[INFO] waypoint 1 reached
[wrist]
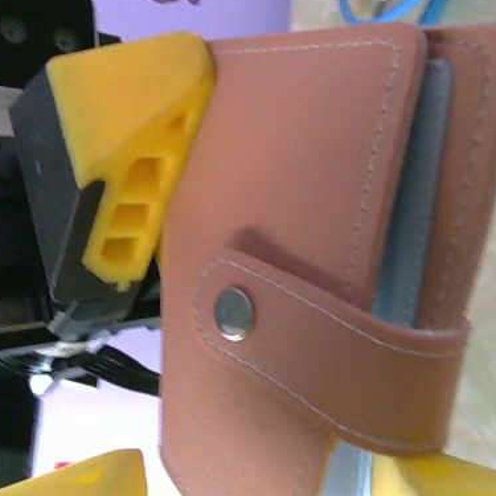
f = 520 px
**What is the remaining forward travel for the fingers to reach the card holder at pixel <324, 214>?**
approx. 1.4 cm

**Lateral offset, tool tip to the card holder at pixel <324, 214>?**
1.1 cm right

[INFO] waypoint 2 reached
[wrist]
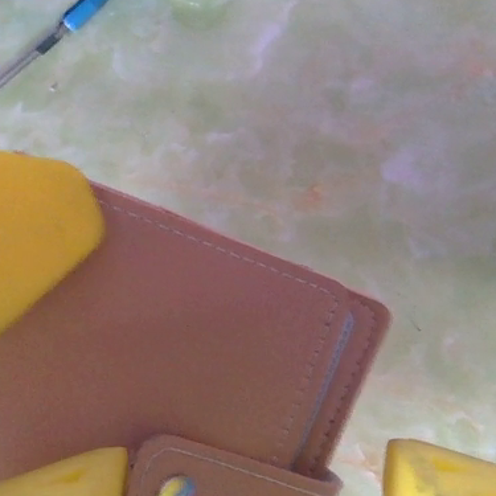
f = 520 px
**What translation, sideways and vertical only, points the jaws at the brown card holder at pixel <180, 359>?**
1.5 cm left, 1.6 cm up

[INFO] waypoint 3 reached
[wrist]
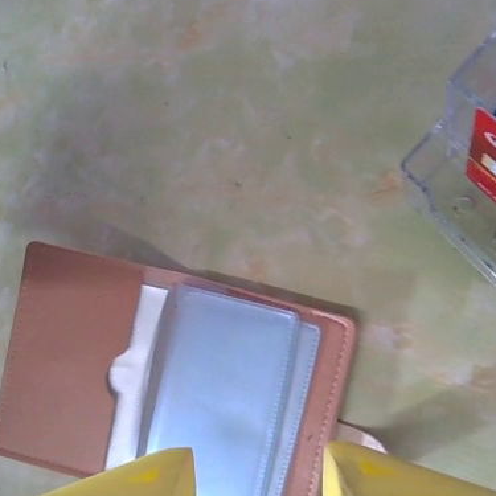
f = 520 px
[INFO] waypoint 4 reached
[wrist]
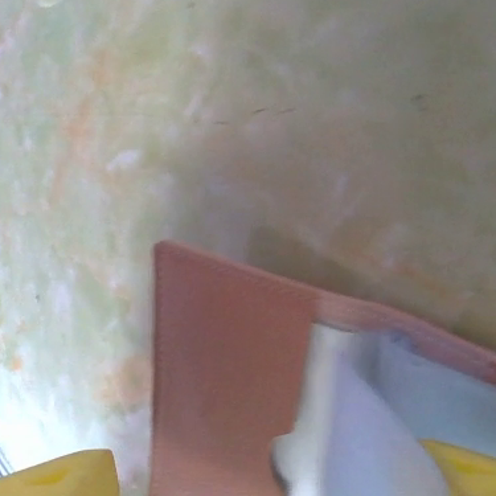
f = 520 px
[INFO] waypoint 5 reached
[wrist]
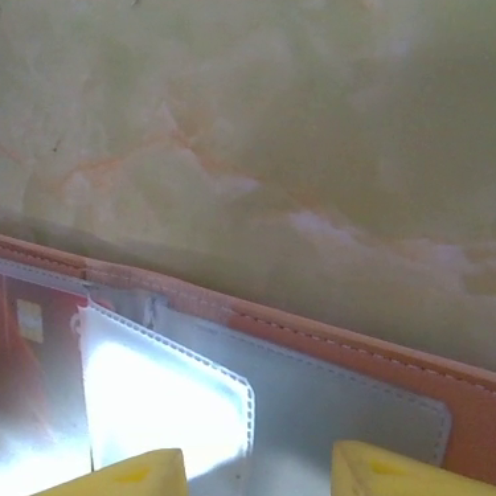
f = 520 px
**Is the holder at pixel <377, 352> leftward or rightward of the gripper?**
right

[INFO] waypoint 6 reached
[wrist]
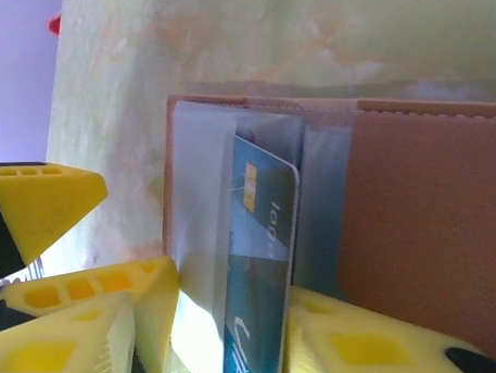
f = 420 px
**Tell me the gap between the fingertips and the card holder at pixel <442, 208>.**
approx. 5.3 cm

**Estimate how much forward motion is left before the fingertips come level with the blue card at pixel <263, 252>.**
approx. 0.9 cm

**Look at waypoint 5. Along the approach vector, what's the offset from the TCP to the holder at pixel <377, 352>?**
approx. 0.9 cm

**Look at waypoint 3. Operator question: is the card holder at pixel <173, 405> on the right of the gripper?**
no

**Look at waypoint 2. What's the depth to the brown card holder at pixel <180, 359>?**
approx. 9.7 cm

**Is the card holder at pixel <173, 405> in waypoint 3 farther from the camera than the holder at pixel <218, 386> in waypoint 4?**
yes

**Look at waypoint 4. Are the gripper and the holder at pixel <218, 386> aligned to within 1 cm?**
no

